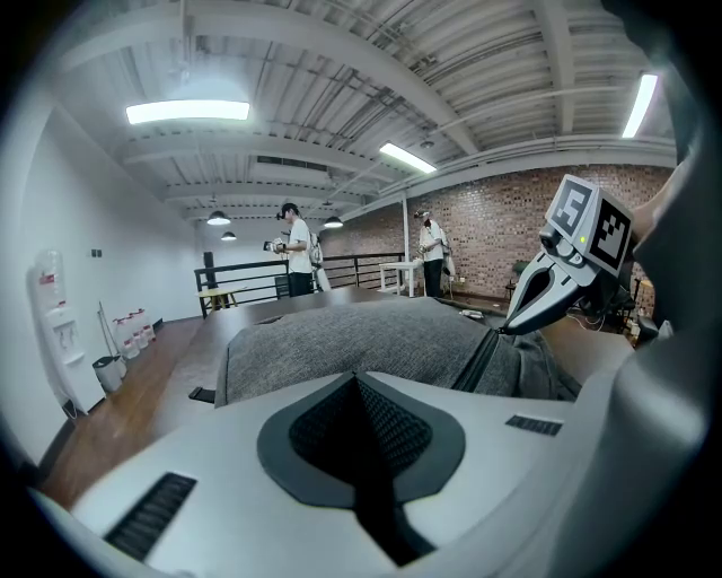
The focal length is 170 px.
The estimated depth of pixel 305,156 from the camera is 2.44 m.
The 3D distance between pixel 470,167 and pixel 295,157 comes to 3.49 m.
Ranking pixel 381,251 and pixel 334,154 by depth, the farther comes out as pixel 381,251.
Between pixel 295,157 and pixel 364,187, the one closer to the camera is pixel 295,157.
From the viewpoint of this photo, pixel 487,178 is 2.56 m away.
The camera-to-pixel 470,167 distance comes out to 2.74 m.
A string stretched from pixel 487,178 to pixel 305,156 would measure 3.52 m.
